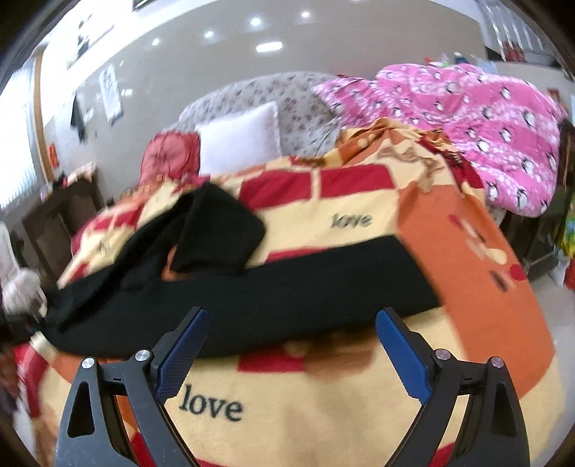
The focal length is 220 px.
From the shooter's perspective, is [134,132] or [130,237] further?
[134,132]

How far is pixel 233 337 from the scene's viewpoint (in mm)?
167

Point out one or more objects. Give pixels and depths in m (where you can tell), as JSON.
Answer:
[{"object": "dark cabinet", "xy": [54, 223]}, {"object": "pink patterned quilt", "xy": [467, 119]}, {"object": "white pillow", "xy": [239, 142], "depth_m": 0.811}, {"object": "red cushion", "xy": [169, 155], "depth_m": 0.850}, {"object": "floral headboard", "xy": [270, 93], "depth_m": 0.847}, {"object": "blanket", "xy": [323, 377], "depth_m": 0.139}]

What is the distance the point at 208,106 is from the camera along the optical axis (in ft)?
2.90

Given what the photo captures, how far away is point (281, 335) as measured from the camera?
0.532 ft

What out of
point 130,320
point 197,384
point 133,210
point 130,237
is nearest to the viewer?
point 197,384

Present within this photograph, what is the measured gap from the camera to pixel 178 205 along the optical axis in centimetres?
33.6

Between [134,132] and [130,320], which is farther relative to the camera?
[134,132]

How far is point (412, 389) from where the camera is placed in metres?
0.07

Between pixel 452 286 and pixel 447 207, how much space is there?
0.15 meters

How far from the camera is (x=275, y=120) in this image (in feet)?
2.72

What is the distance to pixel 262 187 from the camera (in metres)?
0.36

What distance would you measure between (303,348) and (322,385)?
0.118 ft

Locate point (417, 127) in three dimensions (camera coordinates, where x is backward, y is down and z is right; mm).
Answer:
(-785, -548, 570)

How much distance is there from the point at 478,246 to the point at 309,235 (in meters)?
0.22

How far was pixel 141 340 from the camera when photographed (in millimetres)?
168

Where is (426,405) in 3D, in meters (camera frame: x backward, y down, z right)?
(-0.044, 0.047, 0.040)

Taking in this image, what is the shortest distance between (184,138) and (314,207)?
0.87 meters
